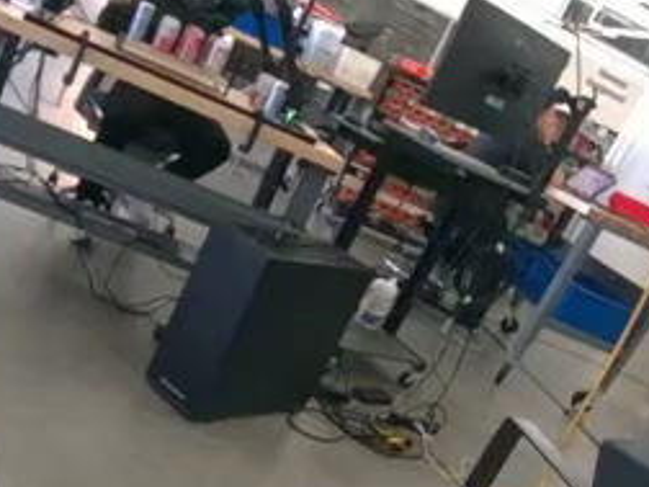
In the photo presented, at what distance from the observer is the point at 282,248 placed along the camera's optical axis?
2443 millimetres

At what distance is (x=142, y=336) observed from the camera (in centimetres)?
293.1

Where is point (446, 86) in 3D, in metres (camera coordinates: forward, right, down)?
(3.170, 0.427, -0.560)

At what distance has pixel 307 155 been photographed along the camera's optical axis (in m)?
2.39

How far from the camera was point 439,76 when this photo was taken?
3134mm

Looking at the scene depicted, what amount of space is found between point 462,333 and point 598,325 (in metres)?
1.16

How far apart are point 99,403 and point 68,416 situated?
16.5cm

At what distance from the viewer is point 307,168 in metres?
2.82

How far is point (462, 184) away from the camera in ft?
11.43

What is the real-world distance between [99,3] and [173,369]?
1.36m

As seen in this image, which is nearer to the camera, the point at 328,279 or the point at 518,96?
the point at 328,279

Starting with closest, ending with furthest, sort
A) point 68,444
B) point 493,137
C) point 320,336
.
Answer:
1. point 68,444
2. point 320,336
3. point 493,137

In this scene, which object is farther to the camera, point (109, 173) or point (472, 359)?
point (472, 359)

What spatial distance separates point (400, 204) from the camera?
369.8 centimetres

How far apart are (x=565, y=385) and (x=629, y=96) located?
1981mm

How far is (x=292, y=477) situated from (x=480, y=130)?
1544mm

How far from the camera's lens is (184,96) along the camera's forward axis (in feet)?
7.49

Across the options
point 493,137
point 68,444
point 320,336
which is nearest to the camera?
point 68,444

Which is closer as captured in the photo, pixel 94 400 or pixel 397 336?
pixel 94 400

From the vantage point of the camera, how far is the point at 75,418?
2220 millimetres

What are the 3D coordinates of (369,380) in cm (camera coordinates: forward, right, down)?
(321.1, 16.4, 52.6)

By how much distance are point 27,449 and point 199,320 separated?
0.68 m

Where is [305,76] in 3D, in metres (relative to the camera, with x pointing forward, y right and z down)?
(2.845, -0.075, -0.548)
